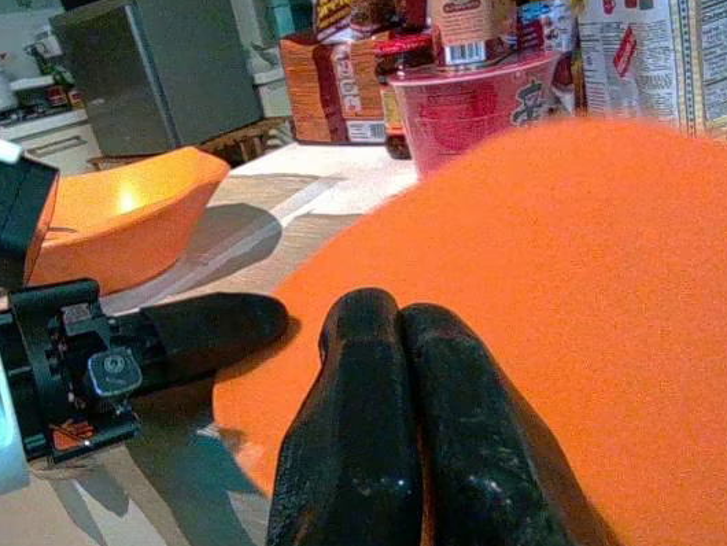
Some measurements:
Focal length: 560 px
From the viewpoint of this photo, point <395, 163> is 53cm away.
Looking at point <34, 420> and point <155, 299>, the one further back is point <155, 299>.
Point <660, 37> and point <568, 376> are 32cm apart.
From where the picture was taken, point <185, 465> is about 22cm away.
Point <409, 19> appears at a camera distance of 54cm.
